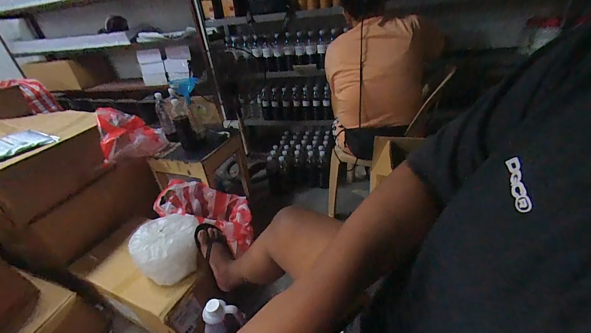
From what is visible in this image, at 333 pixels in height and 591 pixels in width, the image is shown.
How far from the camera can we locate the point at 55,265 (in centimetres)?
100.4

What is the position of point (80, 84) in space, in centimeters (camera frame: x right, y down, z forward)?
(-168.0, -63.7, 205.8)

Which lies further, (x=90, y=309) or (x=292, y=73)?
(x=292, y=73)

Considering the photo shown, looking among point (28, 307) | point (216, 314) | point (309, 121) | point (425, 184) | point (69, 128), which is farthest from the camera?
point (309, 121)

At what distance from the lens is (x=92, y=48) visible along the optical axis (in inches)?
83.52

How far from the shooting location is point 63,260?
1.021 meters

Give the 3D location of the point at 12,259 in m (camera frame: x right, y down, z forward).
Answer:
(-1.012, 0.330, 0.940)

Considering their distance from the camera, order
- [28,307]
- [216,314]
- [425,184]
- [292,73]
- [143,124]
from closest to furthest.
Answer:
[425,184] → [216,314] → [28,307] → [143,124] → [292,73]

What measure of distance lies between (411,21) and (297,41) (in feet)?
2.186

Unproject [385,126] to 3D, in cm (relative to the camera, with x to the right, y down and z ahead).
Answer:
(34.9, -15.5, 102.3)

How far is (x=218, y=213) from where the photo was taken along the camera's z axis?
1.249m

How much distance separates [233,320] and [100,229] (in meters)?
0.728

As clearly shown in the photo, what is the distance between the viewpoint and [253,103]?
1666 mm

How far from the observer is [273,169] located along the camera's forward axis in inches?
65.44

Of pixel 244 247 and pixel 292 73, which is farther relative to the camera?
pixel 292 73

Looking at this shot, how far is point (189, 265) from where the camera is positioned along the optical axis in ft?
3.090

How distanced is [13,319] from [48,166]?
536 mm

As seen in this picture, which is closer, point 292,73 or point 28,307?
point 28,307

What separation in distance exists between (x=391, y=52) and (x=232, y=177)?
123.2cm

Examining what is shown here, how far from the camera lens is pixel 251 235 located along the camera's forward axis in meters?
1.228

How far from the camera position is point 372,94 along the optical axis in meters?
1.008

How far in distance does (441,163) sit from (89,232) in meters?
1.319

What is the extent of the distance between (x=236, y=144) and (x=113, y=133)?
1.807 feet
